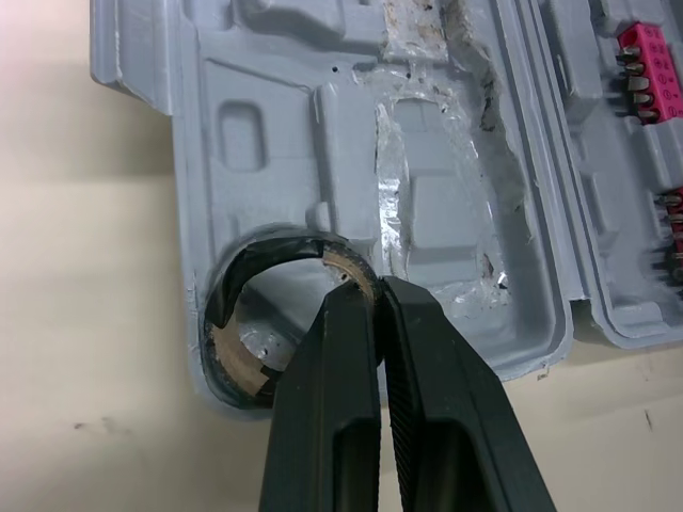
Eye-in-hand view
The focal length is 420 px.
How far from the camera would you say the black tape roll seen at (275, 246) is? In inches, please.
3.7in
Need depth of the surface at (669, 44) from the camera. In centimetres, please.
19.1cm
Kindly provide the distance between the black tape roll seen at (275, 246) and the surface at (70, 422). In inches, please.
3.0in
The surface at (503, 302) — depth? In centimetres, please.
14.9cm
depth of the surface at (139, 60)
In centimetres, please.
10.7cm
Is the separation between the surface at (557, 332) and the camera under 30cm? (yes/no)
Yes
